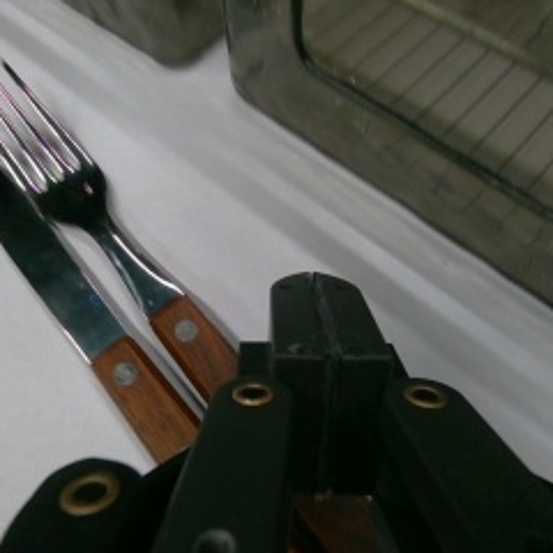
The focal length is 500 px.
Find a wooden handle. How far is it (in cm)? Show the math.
Position in the image: (164, 420)
Endpoints: (124, 414), (168, 383)
Size in the image = sqrt((168 - 124)**2 + (414 - 383)**2) = 54 px
Real size ~ 1.3 cm
Depth = focal length * real size / size in the image = 500 * 1.3 / 54 = 12.0 cm
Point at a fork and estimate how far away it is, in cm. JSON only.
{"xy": [51, 167], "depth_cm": 16.7}
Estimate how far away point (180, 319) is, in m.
0.132
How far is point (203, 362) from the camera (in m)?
0.126
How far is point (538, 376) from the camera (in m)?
0.127
